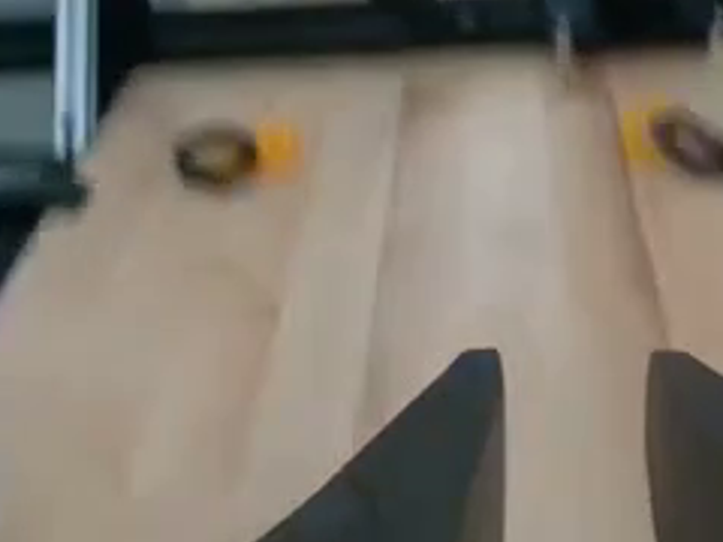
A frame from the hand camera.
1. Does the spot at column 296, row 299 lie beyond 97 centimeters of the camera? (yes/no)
No
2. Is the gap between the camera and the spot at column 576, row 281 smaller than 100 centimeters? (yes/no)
Yes
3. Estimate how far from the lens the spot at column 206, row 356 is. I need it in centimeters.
46.8 centimeters
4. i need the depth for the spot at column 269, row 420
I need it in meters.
0.431 meters
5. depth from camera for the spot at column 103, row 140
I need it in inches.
25.4 inches
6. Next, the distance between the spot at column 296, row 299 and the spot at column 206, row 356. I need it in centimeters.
5.3 centimeters
